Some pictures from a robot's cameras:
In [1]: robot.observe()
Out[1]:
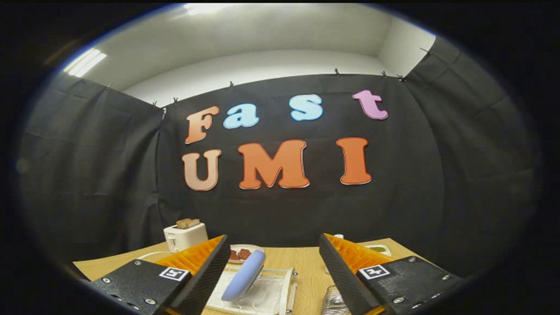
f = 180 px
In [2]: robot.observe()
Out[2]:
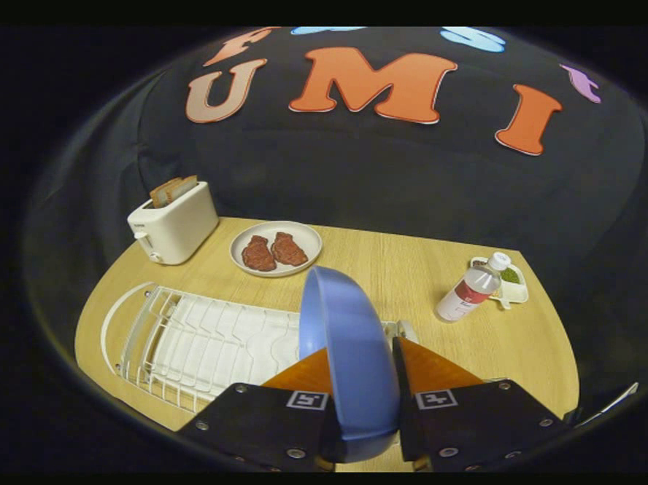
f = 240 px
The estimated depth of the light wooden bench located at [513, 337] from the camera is 32.1 cm.
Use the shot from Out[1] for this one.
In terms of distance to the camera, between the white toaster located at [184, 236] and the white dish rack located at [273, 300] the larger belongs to the white toaster.
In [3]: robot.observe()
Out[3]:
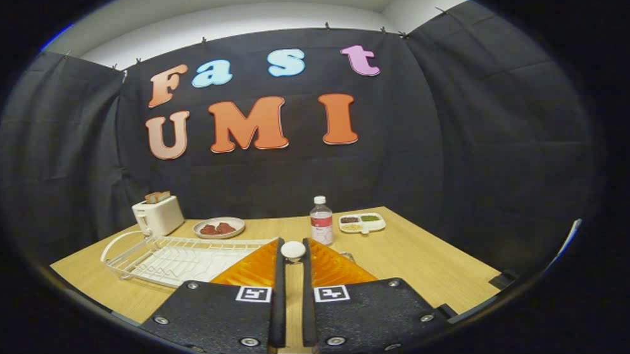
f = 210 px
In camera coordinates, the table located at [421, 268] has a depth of 40.6 cm.
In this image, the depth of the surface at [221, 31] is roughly 79.7 cm.
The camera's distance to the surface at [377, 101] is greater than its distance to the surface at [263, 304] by 79.4 cm.
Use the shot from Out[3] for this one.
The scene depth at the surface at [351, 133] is 86.4 cm.
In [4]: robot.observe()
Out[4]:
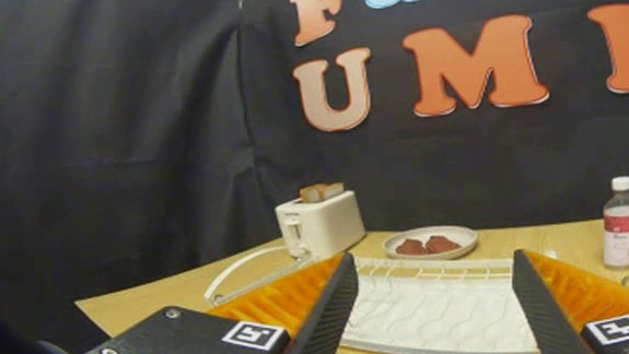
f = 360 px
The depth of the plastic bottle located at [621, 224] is 36.3 cm.
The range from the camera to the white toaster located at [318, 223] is 73.8 cm.
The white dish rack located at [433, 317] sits 44.2 cm from the camera.
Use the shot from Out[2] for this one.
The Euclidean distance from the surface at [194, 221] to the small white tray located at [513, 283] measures 74.0 cm.
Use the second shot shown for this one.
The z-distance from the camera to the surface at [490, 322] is 35.5 cm.
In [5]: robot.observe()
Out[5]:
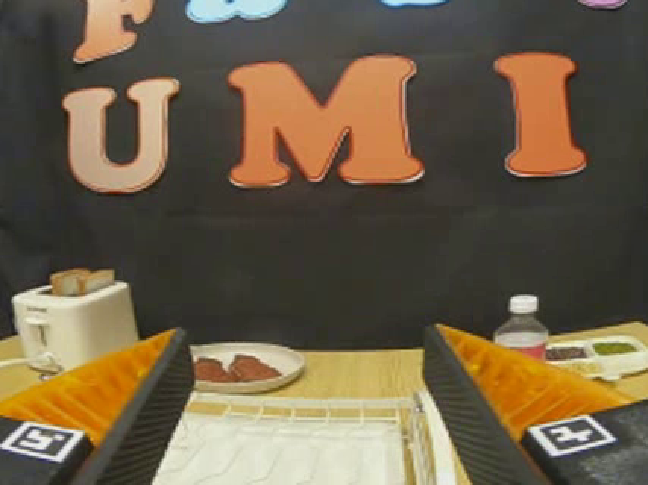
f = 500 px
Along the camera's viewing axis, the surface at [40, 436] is 7.2 cm out.
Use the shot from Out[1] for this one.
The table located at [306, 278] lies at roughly 43.5 cm from the camera.
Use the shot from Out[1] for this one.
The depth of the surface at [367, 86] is 85.3 cm.
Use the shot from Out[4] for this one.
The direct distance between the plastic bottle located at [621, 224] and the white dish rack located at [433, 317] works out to 31.0 cm.
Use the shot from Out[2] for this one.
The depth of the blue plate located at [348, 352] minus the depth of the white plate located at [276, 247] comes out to -40.5 cm.
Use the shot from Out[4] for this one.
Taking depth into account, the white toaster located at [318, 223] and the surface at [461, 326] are 39.4 cm apart.
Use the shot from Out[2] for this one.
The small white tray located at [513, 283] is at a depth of 41.7 cm.
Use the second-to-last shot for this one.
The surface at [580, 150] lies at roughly 63.6 cm from the camera.
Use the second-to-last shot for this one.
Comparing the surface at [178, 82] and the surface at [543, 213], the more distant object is the surface at [178, 82].
